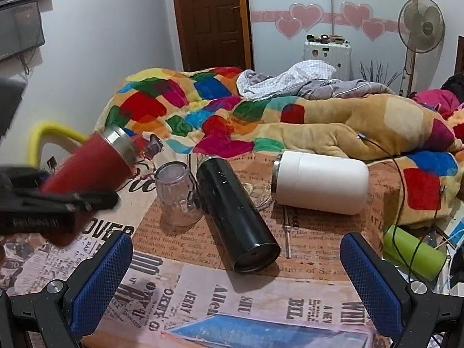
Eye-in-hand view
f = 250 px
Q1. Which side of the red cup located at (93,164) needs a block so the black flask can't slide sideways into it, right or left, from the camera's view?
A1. right

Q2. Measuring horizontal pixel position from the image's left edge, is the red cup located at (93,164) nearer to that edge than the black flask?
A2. yes

